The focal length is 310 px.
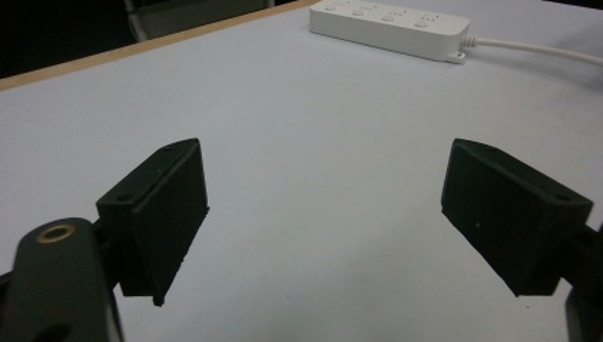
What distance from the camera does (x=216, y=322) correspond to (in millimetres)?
158

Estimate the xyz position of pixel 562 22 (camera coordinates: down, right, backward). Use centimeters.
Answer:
(-21.3, 37.3, -44.1)

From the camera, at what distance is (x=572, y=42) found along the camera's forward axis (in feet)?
1.279

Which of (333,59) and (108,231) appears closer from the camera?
(108,231)

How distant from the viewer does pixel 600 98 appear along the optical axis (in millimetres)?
289

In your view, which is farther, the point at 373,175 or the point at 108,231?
the point at 373,175

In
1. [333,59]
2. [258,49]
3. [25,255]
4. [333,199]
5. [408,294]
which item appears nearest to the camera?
[25,255]

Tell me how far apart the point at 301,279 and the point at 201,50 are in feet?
1.185

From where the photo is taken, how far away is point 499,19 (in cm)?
46.3

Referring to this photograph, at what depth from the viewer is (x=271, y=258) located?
184 mm

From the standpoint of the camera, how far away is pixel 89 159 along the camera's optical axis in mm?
262

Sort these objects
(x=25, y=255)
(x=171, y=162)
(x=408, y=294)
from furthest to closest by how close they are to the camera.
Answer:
1. (x=408, y=294)
2. (x=171, y=162)
3. (x=25, y=255)

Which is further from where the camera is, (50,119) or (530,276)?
(50,119)

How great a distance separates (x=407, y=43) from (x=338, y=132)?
0.183 metres

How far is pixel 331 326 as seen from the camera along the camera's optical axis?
6.04 inches

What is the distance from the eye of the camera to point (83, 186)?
238mm

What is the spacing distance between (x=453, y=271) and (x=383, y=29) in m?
0.311

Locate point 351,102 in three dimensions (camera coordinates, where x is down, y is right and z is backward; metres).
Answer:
(-0.068, 0.050, -0.307)

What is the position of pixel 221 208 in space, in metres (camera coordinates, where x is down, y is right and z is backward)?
(0.026, -0.055, -0.215)

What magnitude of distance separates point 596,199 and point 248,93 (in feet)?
0.979

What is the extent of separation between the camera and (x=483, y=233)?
0.088m

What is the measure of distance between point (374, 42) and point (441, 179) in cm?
24.3

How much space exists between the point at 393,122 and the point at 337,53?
0.528 feet
